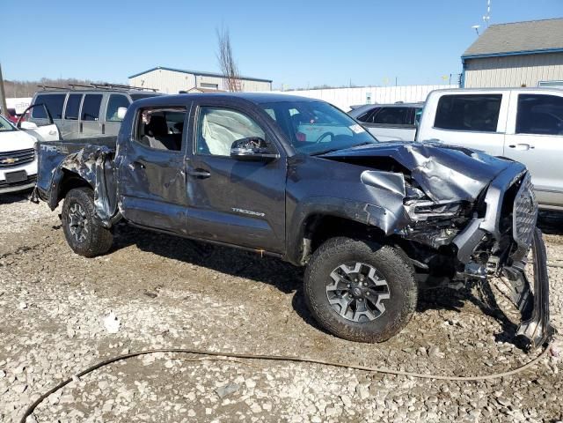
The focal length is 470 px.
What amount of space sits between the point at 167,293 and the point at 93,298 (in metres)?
0.69

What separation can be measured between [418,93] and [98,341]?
64.8 ft

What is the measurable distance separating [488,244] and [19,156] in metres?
8.38

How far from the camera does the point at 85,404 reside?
2.99 m

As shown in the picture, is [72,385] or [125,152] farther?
[125,152]

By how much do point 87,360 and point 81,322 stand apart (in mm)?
668

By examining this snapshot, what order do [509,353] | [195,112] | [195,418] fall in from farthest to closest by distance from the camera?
1. [195,112]
2. [509,353]
3. [195,418]

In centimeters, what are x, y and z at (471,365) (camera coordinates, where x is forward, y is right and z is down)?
(335, 135, 109)

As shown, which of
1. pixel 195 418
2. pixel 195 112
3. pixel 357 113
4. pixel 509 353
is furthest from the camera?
pixel 357 113

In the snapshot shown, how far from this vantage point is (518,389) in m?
3.05

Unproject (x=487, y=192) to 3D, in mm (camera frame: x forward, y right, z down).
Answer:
(3201, 1396, -128)

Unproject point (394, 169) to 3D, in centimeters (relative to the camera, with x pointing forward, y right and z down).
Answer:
(350, 84, -31)

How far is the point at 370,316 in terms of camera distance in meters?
3.53

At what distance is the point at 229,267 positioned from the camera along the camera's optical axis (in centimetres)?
526

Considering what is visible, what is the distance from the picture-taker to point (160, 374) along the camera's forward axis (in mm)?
3291

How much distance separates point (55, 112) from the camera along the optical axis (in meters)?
11.0

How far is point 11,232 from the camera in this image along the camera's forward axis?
22.2 ft

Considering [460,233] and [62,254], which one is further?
[62,254]

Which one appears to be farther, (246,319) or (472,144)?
(472,144)

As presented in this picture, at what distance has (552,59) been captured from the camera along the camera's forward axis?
1834 cm

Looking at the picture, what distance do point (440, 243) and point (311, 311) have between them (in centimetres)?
113

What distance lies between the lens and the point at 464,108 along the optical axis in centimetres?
661

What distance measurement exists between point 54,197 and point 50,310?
186 cm
